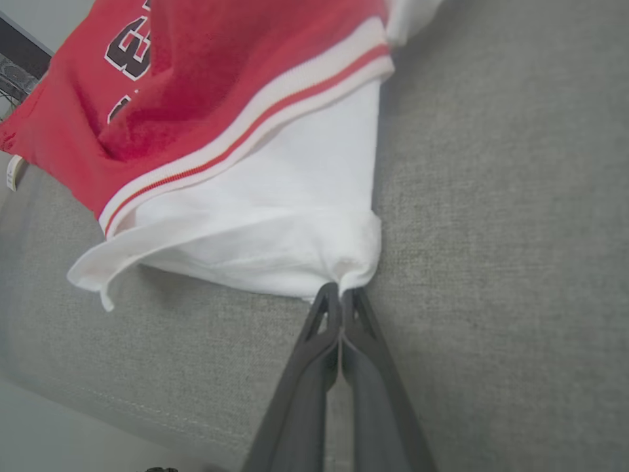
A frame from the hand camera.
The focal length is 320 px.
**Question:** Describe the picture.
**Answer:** A dark two-fingered gripper pinches the white edge of a red garment with white and red striped trim, lying on a grey fabric surface.

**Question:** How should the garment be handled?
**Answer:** Grip the fabric edge firmly and lift slowly.

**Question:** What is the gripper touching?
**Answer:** The gripper is pinching the edge of a white piece of fabric on a red and white garment.

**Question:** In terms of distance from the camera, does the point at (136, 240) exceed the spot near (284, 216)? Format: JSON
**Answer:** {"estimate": true}

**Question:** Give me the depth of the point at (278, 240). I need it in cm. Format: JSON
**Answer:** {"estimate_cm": 11.7}

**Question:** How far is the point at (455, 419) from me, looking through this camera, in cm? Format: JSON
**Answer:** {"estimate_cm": 7.7}

